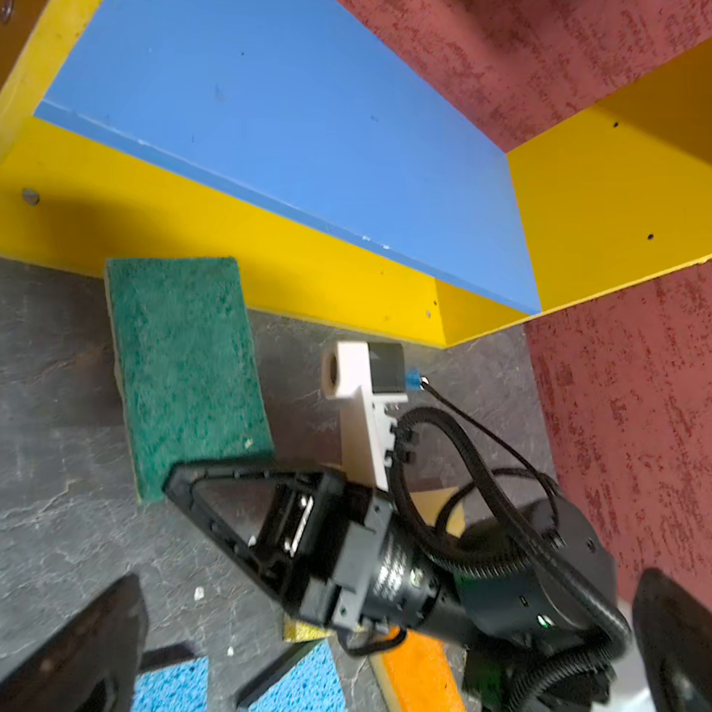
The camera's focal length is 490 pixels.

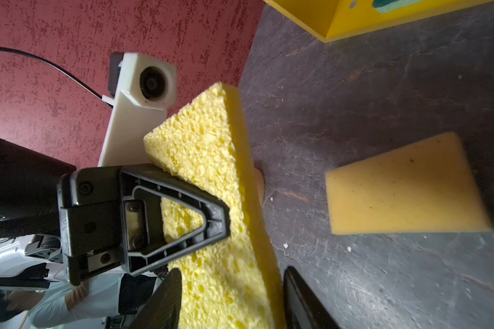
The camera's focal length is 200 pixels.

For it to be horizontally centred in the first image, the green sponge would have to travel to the right.
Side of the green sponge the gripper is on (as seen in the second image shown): left
